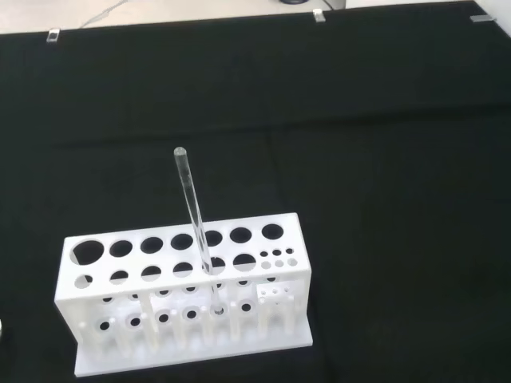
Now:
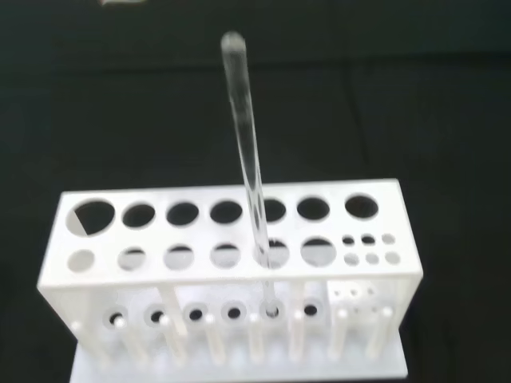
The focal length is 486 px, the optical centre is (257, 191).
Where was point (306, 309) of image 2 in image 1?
[243, 306]
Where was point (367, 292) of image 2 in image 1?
[284, 291]
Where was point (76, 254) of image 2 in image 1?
[79, 277]
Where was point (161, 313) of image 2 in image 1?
[138, 319]
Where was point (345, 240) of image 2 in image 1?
[261, 253]
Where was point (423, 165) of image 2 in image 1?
[324, 199]
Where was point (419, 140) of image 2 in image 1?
[321, 180]
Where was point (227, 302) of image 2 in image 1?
[186, 307]
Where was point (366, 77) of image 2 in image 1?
[283, 135]
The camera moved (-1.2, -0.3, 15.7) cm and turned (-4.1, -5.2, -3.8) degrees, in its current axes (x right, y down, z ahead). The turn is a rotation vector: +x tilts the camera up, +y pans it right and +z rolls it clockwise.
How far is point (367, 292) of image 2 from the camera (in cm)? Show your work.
Same point in image 1: (284, 291)
Lens distortion: small
Corrected for the turn = (284, 291) rotated by (4.1, 5.2, 3.8) degrees = (322, 259)
Disparity in x = 322 − 367 = -45 px
Pixels from centre = 322 − 257 = 65 px
Depth = (focal length × move right − pixels from centre × move ahead) / disparity = (486 × (-1.2) − 65 × 15.7) / (-45) = (-583.2 − 1020.5) / (-45) = -1603.7 / (-45) = 35.6 cm
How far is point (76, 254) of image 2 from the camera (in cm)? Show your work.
Same point in image 1: (79, 277)
Lens distortion: small
Corrected for the turn = (79, 277) rotated by (4.1, 5.2, 3.8) degrees = (125, 230)
Disparity in x = 125 − 76 = 49 px
Pixels from centre = 125 − 257 = -132 px
Depth = (focal length × move right − pixels from centre × move ahead) / disparity = (486 × (-1.2) − (-132) × 15.7) / 49 = (-583.2 − (-2072.4)) / 49 = 1489.2 / 49 = 30.4 cm
